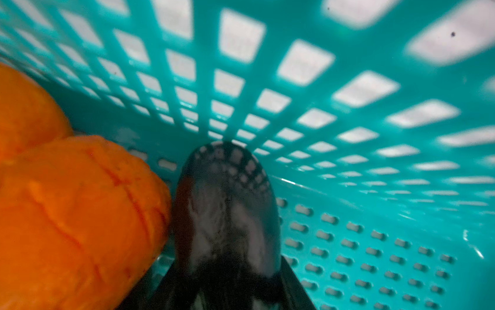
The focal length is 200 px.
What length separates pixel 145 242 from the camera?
0.189 ft

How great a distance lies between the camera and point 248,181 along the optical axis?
0.068m

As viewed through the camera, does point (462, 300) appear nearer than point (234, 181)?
No

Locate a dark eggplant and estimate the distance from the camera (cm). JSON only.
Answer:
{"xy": [225, 213], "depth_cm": 6.2}

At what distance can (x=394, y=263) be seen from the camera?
0.393ft

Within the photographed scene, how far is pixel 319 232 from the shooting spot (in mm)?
114

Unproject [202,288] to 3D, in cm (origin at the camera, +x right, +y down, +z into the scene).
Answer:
(-1.4, 3.8, 6.0)

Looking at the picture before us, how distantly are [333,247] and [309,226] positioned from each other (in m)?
0.018

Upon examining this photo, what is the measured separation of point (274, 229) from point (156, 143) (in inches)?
2.60

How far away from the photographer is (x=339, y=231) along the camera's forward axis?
0.114 m

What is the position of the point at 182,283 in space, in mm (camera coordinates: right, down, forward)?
(-21, 39, 63)

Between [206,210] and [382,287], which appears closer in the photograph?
[206,210]

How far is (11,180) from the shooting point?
0.042 metres

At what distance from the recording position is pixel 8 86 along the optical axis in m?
0.059

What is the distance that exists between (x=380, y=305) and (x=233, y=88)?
0.486 ft

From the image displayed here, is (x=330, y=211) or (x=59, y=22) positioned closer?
(x=59, y=22)

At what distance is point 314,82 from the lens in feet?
0.129

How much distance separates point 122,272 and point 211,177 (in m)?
0.035
